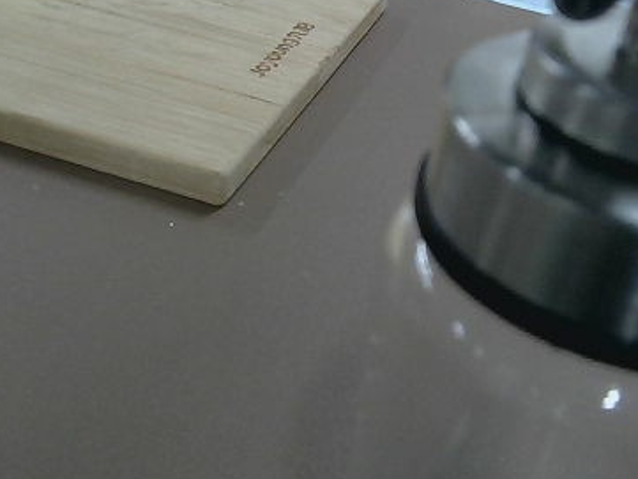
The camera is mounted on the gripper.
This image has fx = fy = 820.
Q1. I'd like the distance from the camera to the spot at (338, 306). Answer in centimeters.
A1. 30.2 centimeters

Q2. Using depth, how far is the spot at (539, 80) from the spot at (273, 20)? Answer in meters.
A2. 0.383 meters

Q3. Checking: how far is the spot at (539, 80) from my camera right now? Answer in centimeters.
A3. 8.6 centimeters

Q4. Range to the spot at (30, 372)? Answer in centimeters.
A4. 26.8 centimeters

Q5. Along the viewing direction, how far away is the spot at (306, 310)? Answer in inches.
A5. 11.8 inches

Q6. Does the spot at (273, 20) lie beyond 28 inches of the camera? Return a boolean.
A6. False

